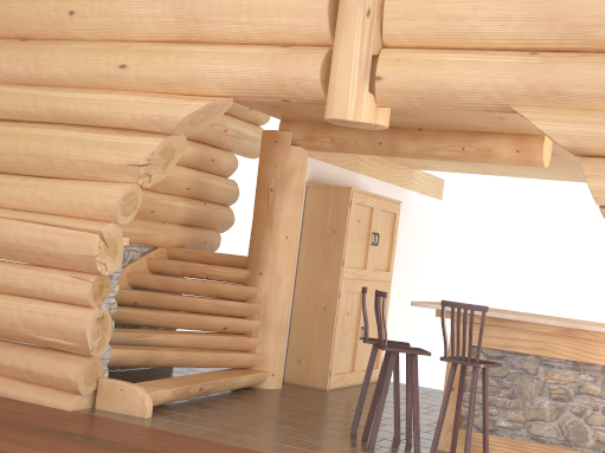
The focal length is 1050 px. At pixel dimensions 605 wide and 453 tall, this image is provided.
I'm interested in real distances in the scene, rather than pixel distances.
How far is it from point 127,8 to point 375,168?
648cm

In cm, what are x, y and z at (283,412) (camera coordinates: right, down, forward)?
(-19, 181, 1022)

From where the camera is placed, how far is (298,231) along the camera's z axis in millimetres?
12109

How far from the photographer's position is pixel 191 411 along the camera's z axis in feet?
31.5

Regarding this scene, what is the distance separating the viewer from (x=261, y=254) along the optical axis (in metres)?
11.8

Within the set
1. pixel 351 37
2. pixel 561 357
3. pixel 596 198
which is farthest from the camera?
pixel 561 357

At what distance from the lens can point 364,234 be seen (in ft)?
42.7

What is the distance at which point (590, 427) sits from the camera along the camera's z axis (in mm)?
8800

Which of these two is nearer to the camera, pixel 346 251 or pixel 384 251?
pixel 346 251

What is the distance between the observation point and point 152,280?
11645 mm

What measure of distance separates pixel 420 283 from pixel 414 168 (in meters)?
2.14

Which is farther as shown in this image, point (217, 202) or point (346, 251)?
point (217, 202)

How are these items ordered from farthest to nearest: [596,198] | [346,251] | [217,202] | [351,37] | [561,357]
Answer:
[217,202], [346,251], [561,357], [351,37], [596,198]

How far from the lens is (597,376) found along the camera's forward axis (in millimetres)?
8789

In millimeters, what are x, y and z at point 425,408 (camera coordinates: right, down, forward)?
(1370, 2036, 11794)

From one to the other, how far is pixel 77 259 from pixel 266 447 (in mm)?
2276

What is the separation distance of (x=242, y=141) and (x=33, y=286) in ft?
16.3

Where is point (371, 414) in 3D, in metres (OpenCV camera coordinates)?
(0.60, 1.64, 9.18)

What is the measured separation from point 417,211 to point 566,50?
9176 mm

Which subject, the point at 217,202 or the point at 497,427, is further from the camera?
the point at 217,202

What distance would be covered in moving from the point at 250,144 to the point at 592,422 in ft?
21.1

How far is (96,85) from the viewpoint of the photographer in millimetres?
9041

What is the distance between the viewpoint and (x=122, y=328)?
11.7 metres
